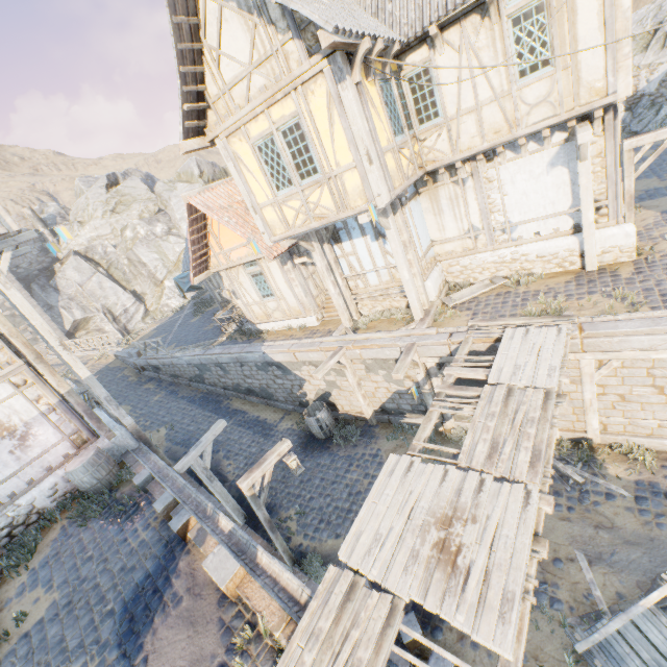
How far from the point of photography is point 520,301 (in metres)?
9.41

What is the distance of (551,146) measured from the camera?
858cm

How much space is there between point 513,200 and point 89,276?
45.6m

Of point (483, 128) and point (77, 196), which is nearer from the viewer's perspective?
point (483, 128)

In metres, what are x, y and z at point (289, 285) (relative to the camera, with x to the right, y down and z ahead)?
(-1.78, -1.94, 13.37)

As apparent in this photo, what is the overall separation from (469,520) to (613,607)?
4.01 meters

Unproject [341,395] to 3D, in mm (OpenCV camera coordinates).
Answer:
(297, 2358, 12680)

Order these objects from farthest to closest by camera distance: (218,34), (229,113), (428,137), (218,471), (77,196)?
(77,196)
(218,471)
(428,137)
(229,113)
(218,34)

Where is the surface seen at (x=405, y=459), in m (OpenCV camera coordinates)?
(1.32, 2.29, 6.08)

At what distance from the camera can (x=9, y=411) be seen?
900 cm

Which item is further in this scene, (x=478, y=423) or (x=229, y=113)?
(x=229, y=113)

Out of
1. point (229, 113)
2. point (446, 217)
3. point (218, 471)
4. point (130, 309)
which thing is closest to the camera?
point (229, 113)

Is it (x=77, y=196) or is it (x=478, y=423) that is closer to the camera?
(x=478, y=423)

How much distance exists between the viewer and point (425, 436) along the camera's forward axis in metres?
6.53

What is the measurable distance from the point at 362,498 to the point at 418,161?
9913 millimetres

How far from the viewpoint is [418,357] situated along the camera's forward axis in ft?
31.5

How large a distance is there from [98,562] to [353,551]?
616 centimetres

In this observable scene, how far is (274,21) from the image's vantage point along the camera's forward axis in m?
6.65

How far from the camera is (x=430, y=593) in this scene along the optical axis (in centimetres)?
420

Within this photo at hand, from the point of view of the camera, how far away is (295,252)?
42.7 feet

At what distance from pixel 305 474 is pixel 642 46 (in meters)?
31.2

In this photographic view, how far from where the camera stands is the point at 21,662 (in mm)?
5969

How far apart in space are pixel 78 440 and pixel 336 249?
1005 centimetres
